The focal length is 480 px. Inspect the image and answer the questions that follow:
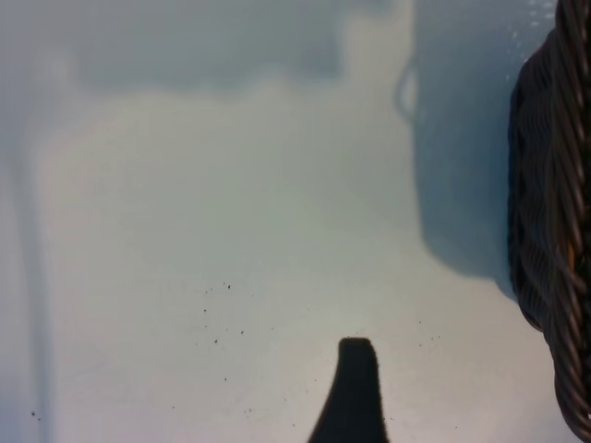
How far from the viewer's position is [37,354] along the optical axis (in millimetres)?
288

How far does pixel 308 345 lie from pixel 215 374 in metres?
0.06

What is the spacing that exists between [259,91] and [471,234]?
15.2cm

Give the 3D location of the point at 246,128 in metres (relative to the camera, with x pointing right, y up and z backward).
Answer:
(-0.031, 0.046, -0.272)

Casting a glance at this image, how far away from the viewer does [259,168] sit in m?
0.28

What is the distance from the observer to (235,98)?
0.27 m

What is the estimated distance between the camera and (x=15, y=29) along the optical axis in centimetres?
25.9

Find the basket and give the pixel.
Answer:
(554, 231)

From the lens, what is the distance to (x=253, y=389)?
0.977 ft

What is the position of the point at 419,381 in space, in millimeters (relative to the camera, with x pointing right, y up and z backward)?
(74, -109, -302)

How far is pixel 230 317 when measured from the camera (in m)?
0.29

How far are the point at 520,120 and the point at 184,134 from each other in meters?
0.19

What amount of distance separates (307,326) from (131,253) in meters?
0.11

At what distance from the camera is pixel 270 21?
0.26m

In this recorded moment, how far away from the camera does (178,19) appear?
0.857ft
